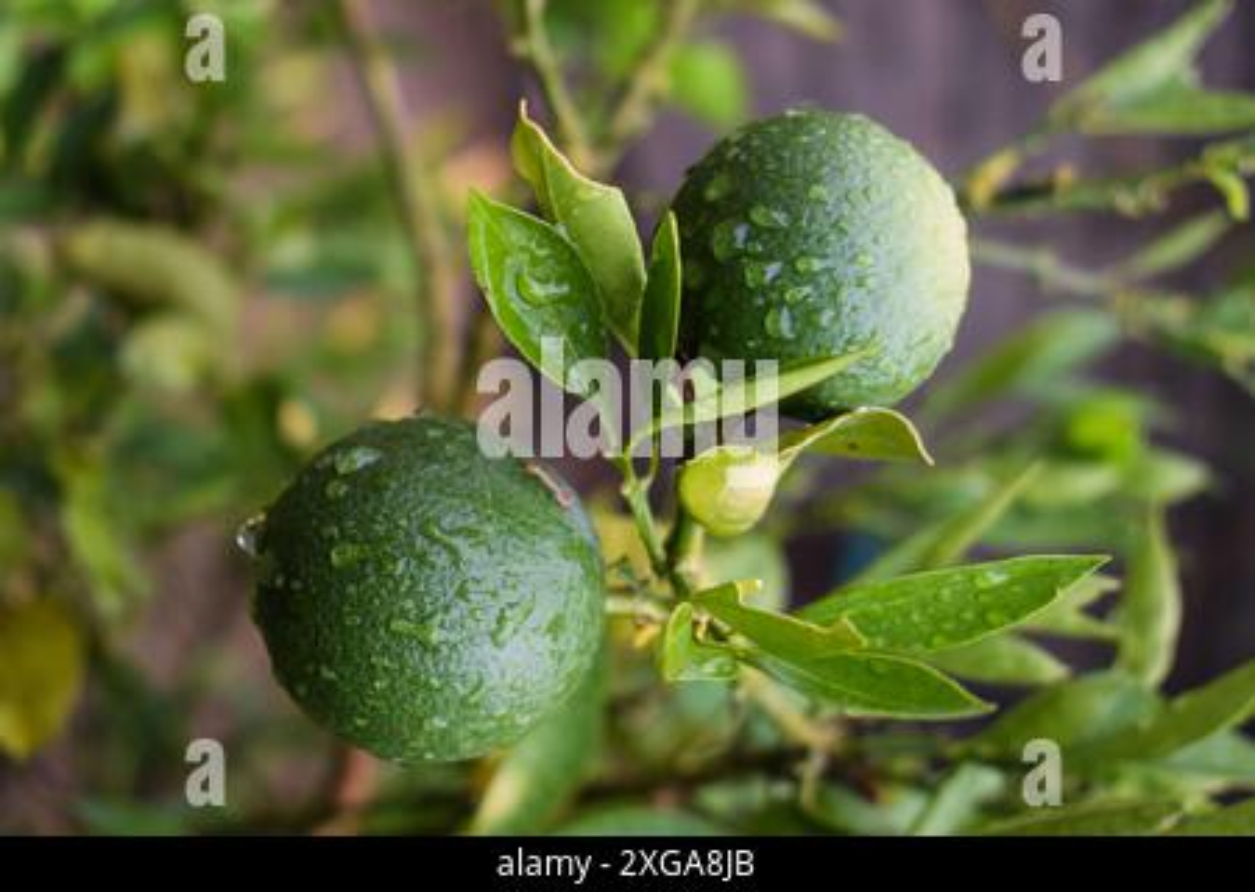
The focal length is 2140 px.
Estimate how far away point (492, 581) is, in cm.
27.9
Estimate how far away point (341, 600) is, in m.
0.277
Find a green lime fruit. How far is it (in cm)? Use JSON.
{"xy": [428, 592], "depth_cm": 27.7}
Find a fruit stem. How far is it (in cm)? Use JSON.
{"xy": [684, 547], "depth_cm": 29.7}
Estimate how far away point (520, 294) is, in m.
0.276
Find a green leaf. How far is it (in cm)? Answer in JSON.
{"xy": [949, 600], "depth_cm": 28.5}
